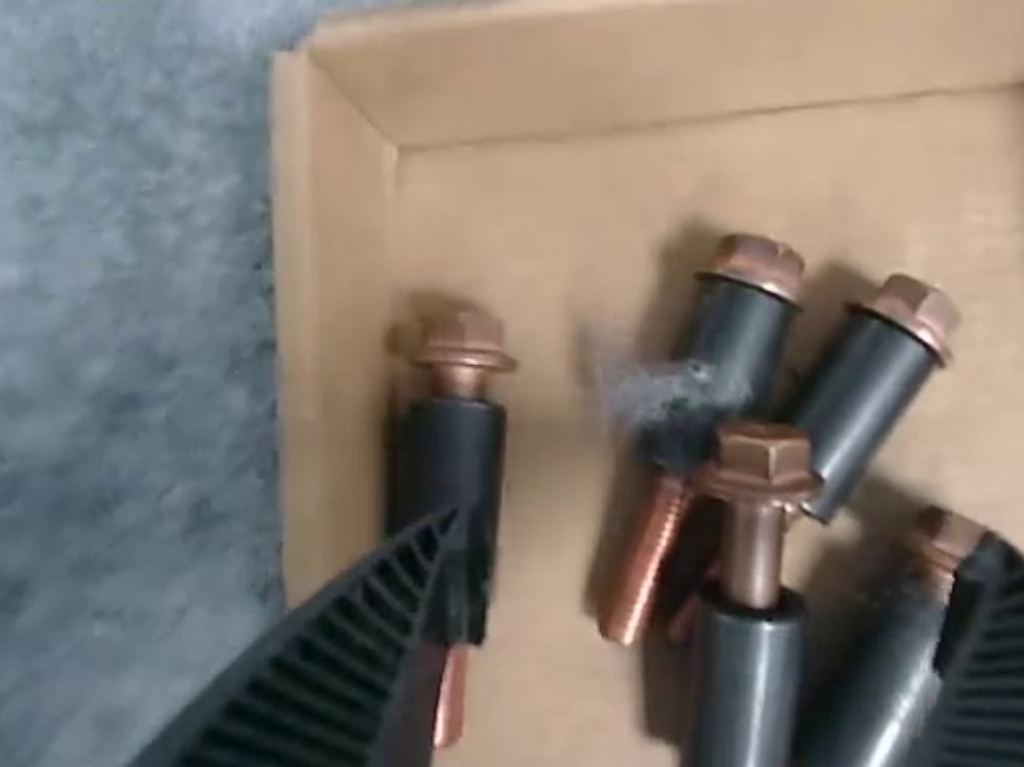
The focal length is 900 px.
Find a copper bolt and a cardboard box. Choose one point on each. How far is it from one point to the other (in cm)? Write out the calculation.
Copper bolt: pixel (628, 604), depth ≈ 16.0 cm
Cardboard box: pixel (943, 116), depth ≈ 18.0 cm
Offset in the image plane ≈ 11.2 cm
Depth offset = 18.0 − 16.0 = 2.0 cm
Distance = √(offset in the image plane² + depth offset²) = √(11.2² + 2.0²) = 11.4 cm
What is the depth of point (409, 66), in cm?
15.2
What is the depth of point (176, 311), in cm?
18.3
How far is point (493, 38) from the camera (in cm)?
14.7
